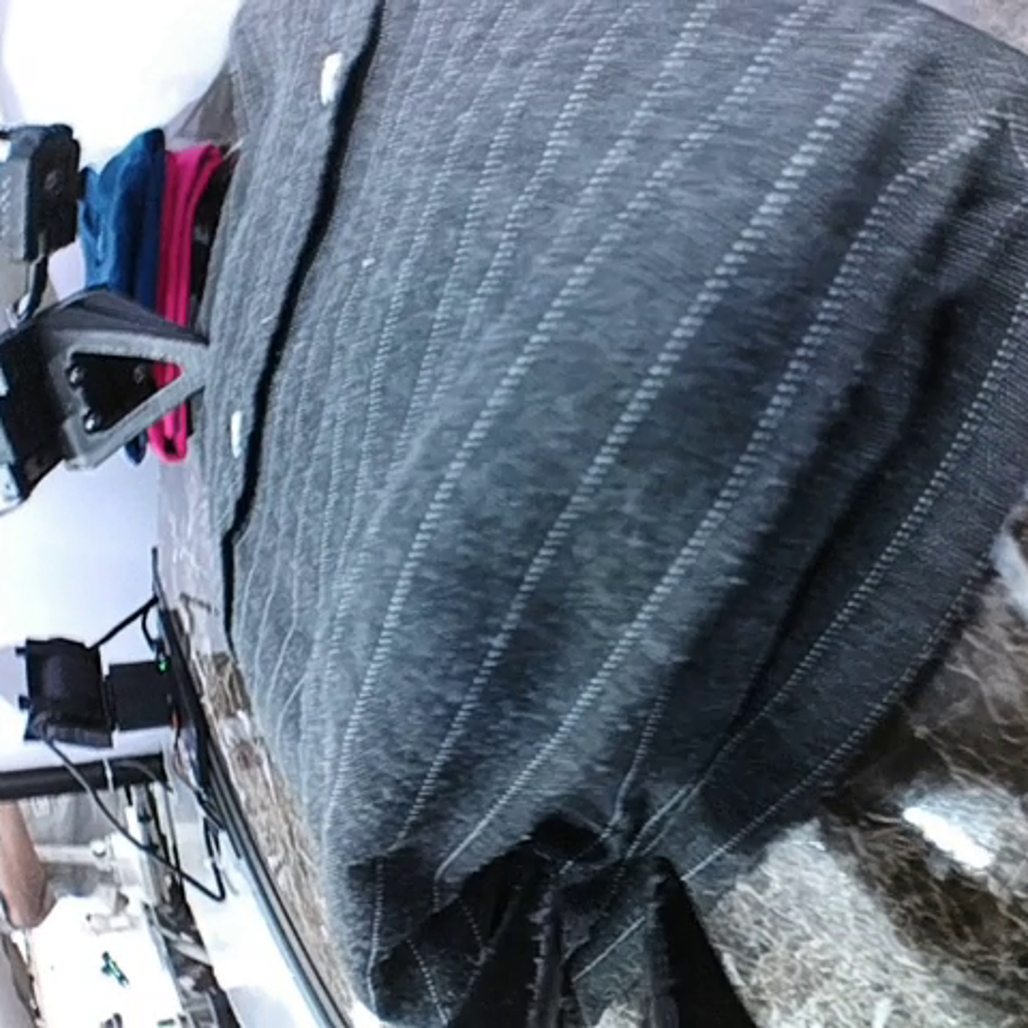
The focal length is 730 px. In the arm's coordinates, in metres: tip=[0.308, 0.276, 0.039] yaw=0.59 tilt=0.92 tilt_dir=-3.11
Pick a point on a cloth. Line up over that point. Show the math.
Cloth: pixel (645, 337)
Where the gripper would land: (697, 844)
Gap right in the picture: about 0.021 m (as if seen from straight overhead; perspective puts the point's pixel left of the landing spot)
Gap up in the picture: about 0.069 m
Picture right, in the arm's axes = (cos(yaw), sin(yaw)) = (cos(0.59), sin(0.59)) = (0.831, 0.556)
Picture up, in the arm's axes = (-sin(yaw), cos(yaw)) = (-0.556, 0.831)
Move = gap right * picture right + gap up * picture up = 0.021 * (0.831, 0.556) + 0.069 * (-0.556, 0.831) = (-0.021, 0.069) m
New position = tip + move = (0.308, 0.276) + (-0.021, 0.069) = (0.287, 0.345) m
Distance to move = sqrt((-0.021)^2 + 0.069^2) = 0.072 m
Lined up before moving (within 0.02 m)? 0.072 >= 0.02, so no
